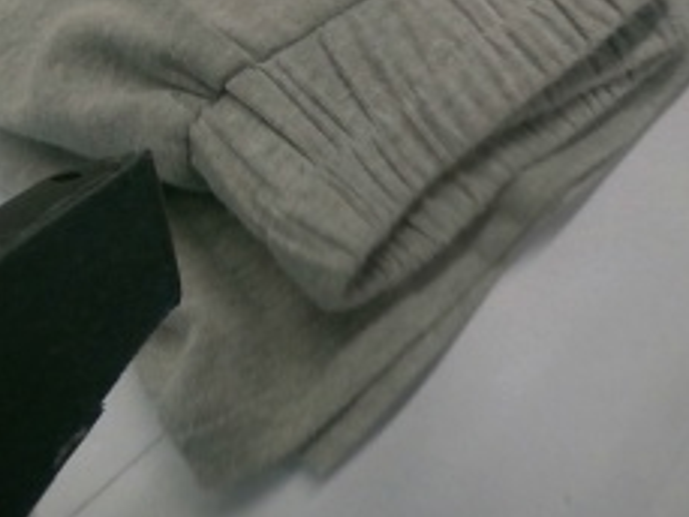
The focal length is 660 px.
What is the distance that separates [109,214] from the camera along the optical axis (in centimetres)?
8.1

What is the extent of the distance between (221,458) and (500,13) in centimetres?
11.5

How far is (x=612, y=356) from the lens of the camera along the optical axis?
6.43 inches

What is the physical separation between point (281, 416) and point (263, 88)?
67 millimetres

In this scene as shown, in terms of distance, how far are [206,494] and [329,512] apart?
26 mm

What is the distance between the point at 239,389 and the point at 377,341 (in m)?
0.03

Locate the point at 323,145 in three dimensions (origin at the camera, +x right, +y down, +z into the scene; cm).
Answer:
(-0.4, -2.3, 13.4)

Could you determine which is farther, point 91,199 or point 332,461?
point 332,461

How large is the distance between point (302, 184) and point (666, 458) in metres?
0.11

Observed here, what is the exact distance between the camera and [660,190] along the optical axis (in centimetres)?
18.2

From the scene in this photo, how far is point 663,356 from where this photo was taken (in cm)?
16.4

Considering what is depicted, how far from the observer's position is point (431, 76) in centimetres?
14.3

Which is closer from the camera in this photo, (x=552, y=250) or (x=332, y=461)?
(x=332, y=461)

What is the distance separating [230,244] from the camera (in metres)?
0.15

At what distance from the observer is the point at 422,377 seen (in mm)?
158

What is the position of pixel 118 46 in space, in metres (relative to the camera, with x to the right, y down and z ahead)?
(-0.044, -0.042, 0.136)

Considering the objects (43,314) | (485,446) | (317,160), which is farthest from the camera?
(485,446)

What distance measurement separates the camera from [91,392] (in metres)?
0.08

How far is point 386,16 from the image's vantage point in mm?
145

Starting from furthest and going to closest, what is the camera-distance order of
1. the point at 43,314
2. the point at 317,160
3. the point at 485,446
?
1. the point at 485,446
2. the point at 317,160
3. the point at 43,314

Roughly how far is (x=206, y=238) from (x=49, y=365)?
0.257 ft

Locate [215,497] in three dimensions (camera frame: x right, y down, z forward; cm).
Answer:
(-2.7, 5.1, 14.6)

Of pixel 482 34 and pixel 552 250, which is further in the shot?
pixel 552 250
